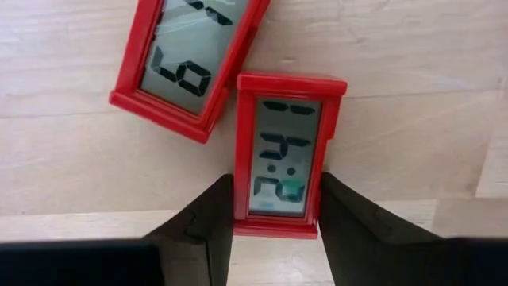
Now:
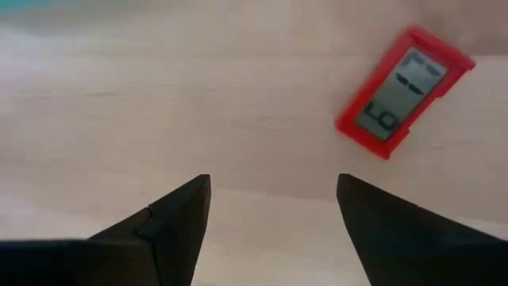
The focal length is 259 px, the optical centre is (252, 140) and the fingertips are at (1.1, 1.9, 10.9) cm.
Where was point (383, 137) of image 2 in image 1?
[195, 110]
